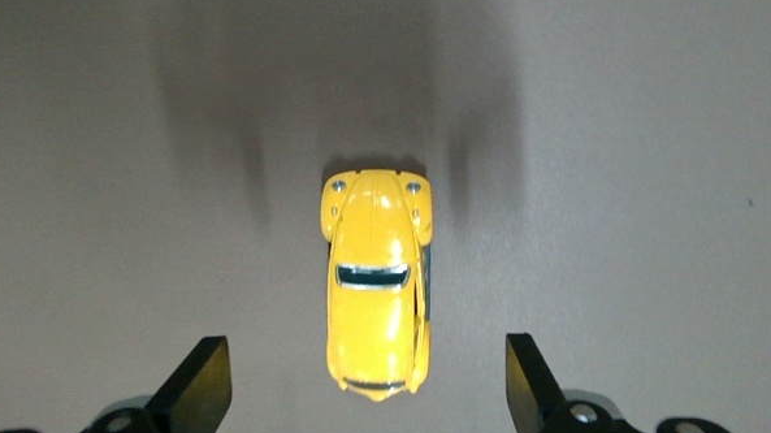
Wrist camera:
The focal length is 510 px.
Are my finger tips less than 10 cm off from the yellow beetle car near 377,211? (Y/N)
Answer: Y
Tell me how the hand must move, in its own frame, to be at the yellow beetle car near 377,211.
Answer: 0.2 cm to the right / 3.7 cm up / 3.3 cm forward
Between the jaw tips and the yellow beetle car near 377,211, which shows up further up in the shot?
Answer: the yellow beetle car near 377,211
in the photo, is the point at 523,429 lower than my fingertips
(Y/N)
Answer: Y
